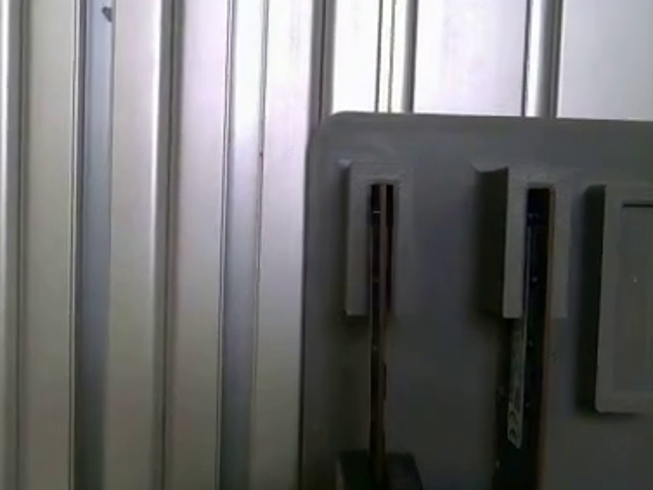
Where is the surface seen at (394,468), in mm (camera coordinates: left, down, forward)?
(-15, 48, 145)

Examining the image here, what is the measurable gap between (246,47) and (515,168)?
75 millimetres

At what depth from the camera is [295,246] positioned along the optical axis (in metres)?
0.18

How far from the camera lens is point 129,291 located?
0.18 m

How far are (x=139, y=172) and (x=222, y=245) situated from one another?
0.03 m

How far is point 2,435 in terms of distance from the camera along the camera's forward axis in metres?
0.18

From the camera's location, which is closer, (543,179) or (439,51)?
(543,179)

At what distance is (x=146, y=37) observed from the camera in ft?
0.58

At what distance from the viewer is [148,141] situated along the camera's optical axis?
0.18 metres

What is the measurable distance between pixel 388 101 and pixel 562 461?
0.11 m

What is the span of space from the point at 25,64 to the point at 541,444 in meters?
0.16

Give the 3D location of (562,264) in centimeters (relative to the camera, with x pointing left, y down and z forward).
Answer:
(-5.5, 0.5, 15.9)

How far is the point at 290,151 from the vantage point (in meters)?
0.18

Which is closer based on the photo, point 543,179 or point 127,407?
point 543,179

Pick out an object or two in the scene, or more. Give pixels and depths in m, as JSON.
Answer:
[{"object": "gray holder", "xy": [447, 153], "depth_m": 0.176}, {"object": "ram", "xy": [380, 335], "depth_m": 0.172}]

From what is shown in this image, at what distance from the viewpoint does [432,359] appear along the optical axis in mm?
179

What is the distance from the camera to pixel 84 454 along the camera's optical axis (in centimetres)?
18.2
